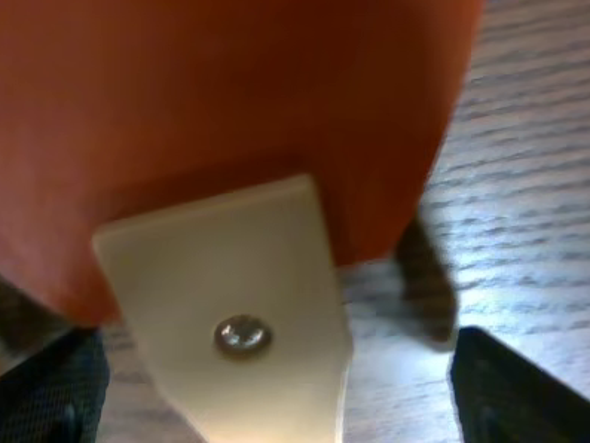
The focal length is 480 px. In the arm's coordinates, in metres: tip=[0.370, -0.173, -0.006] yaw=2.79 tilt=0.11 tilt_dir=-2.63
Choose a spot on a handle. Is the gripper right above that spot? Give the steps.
Handle: pixel (238, 309)
Where the gripper would land: (275, 350)
Error right in the image ≈ -0.006 m
Error up in the image ≈ 0.021 m
Image right, in the arm's axes = (cos(yaw), sin(yaw)) = (cos(2.79), sin(2.79)) = (-0.939, 0.344)
Image up, in the arm's axes = (-sin(yaw), cos(yaw)) = (-0.344, -0.939)
Move = error right * image right + error up * image up = -0.006 * (-0.939, 0.344) + 0.021 * (-0.344, -0.939) = (-0.002, -0.022) m
Goal = tip + move = (0.370, -0.173) + (-0.002, -0.022) = (0.368, -0.195) m
Distance to move = sqrt((-0.002)^2 + (-0.022)^2) = 0.022 m
Lined up (within 0.02 m)? 0.022 >= 0.02, so no
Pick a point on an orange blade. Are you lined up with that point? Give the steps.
Orange blade: pixel (149, 73)
Where the gripper would land: (275, 350)
Error right in the image ≈ -0.017 m
Error up in the image ≈ 0.055 m
Image right, in the arm's axes = (cos(yaw), sin(yaw)) = (cos(2.79), sin(2.79)) = (-0.939, 0.344)
Image up, in the arm's axes = (-sin(yaw), cos(yaw)) = (-0.344, -0.939)
Move = error right * image right + error up * image up = -0.017 * (-0.939, 0.344) + 0.055 * (-0.344, -0.939) = (-0.003, -0.057) m
Goal = tip + move = (0.370, -0.173) + (-0.003, -0.057) = (0.367, -0.230) m
Distance to move = sqrt((-0.003)^2 + (-0.057)^2) = 0.057 m
Lined up (within 0.02 m)? 0.057 >= 0.02, so no
